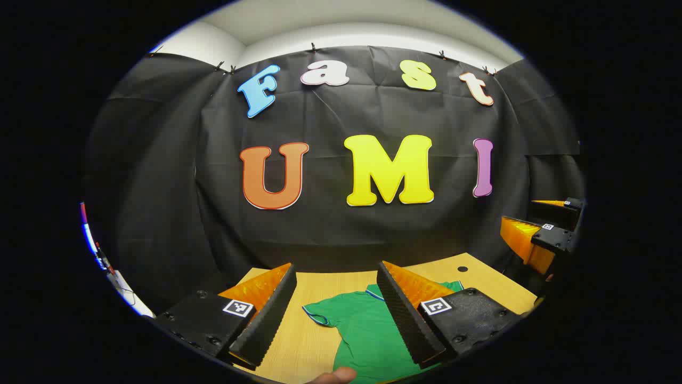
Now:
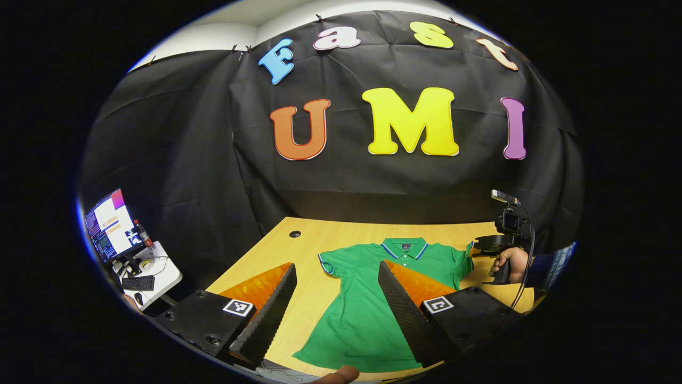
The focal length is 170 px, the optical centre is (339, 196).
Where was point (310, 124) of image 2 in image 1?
[285, 170]
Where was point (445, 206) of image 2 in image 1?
[421, 250]
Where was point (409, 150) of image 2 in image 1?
[387, 201]
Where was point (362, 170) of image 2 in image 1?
[339, 222]
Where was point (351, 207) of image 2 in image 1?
[327, 259]
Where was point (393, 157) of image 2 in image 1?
[371, 207]
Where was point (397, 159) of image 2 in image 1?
[375, 209]
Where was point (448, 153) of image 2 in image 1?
[424, 200]
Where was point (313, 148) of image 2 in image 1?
[286, 197]
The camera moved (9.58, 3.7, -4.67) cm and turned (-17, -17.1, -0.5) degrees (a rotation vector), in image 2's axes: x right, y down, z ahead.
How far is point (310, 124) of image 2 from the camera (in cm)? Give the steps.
Same point in image 1: (285, 170)
Lens distortion: too large to triangulate
Estimated depth ≈ 63.9 cm
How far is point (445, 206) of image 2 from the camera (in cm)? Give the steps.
Same point in image 1: (421, 250)
Lens distortion: too large to triangulate
Estimated depth ≈ 58.7 cm
